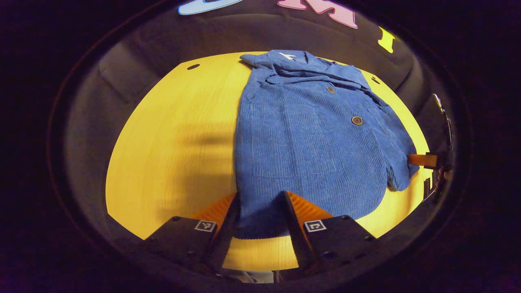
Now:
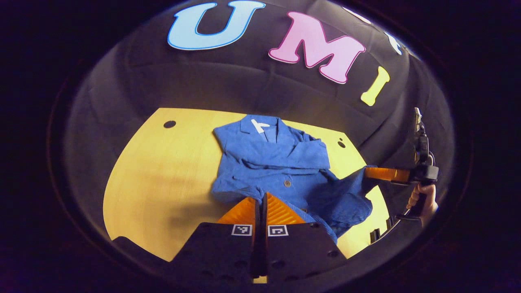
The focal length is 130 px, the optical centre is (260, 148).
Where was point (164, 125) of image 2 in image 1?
[188, 68]
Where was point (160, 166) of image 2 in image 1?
[180, 95]
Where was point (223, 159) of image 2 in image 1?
[253, 71]
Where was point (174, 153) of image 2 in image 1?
[197, 83]
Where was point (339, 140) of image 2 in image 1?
[372, 77]
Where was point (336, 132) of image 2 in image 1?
[367, 72]
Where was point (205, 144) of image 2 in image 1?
[231, 71]
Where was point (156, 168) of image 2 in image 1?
[176, 98]
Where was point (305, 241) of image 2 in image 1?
on the gripper
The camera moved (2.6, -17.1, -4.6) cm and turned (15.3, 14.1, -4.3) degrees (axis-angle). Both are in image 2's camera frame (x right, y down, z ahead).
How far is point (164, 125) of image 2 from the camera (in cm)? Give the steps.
Same point in image 1: (188, 68)
Lens distortion: too large to triangulate
Estimated depth ≈ 43.0 cm
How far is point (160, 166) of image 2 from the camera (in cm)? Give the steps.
Same point in image 1: (180, 95)
Lens distortion: too large to triangulate
Estimated depth ≈ 30.4 cm
